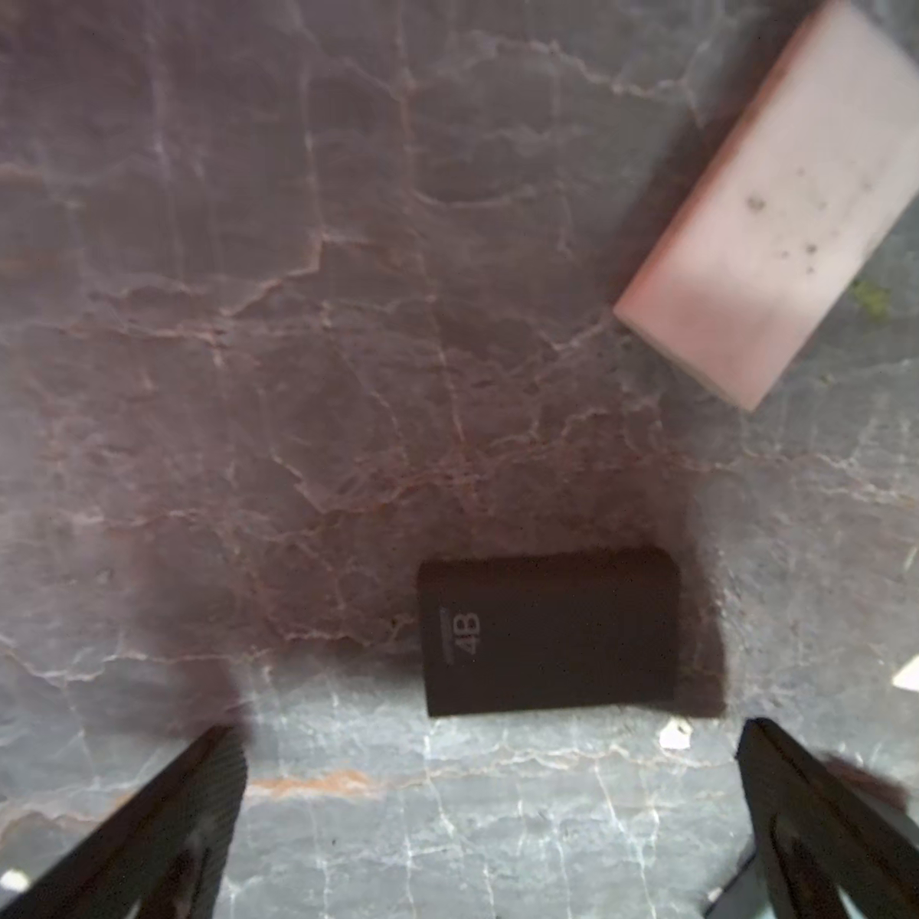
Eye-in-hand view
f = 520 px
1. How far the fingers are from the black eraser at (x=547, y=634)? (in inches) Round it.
Close to 1 inch.
